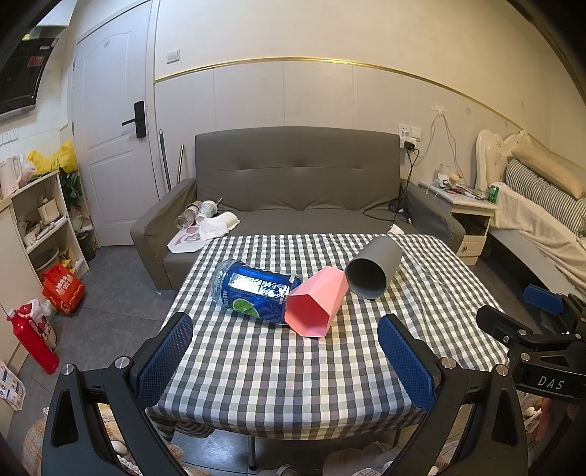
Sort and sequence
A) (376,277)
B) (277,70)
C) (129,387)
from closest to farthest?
(129,387) → (376,277) → (277,70)

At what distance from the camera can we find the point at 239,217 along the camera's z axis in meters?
1.130

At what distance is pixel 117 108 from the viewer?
0.986 m

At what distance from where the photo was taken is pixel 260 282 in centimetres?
27.8

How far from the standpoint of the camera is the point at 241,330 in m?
0.287

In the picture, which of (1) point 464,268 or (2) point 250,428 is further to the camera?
(1) point 464,268

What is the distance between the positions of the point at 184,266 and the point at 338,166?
0.913 meters

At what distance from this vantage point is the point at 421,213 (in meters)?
0.978

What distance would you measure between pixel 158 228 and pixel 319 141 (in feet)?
2.965

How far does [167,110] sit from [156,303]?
1.143 meters

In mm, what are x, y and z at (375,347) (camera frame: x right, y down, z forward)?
(116, 125, 255)

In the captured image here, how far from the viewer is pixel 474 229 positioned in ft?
3.797

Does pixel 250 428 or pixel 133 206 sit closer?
pixel 250 428

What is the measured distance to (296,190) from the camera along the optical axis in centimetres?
118.1

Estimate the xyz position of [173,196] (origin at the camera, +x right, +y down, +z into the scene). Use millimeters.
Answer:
(-564, -274, 1016)

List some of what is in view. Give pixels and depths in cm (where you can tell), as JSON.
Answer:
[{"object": "grey sofa", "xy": [297, 190], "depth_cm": 118.2}, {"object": "shelf", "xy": [40, 227]}, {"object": "pink faceted cup", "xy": [317, 300], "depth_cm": 25.0}, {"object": "blue bottle", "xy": [253, 291], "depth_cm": 27.3}, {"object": "grey cup", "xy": [374, 266]}, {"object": "checked table", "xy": [293, 366], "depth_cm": 23.9}]

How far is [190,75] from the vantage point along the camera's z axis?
3.115 feet

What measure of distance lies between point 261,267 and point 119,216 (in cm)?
163.9
